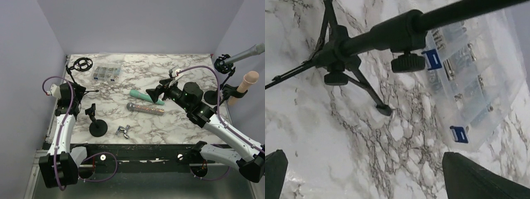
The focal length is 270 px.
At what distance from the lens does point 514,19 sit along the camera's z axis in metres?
0.561

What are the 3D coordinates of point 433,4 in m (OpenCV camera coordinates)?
(0.052, -0.139, 0.418)

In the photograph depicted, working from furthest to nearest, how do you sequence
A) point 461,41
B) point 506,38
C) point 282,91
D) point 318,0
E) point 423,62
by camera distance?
point 506,38 → point 461,41 → point 318,0 → point 282,91 → point 423,62

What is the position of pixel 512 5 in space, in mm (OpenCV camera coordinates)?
(50, -41, 127)

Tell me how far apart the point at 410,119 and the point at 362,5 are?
0.160 m

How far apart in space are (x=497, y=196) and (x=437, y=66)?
0.935 ft

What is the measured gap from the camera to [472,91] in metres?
0.466

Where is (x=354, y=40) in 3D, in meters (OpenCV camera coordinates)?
(-0.033, -0.044, 0.209)

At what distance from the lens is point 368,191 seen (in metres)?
0.329

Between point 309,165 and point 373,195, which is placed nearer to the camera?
point 309,165

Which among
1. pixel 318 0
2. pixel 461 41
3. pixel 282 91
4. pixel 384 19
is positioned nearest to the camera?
pixel 282 91

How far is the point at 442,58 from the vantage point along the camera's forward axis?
37.1cm

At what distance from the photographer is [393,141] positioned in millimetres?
359

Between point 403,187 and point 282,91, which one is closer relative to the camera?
point 282,91

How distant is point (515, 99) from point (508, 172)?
151 millimetres

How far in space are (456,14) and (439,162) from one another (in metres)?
0.311

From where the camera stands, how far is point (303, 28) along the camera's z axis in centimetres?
28.3

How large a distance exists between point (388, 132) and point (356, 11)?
154 millimetres

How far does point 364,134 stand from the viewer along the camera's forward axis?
0.328 m

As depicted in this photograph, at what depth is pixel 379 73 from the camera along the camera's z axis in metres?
0.347

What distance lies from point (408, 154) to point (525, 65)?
14.67 inches

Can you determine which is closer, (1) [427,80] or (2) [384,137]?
(2) [384,137]

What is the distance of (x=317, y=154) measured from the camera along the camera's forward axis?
0.287 meters
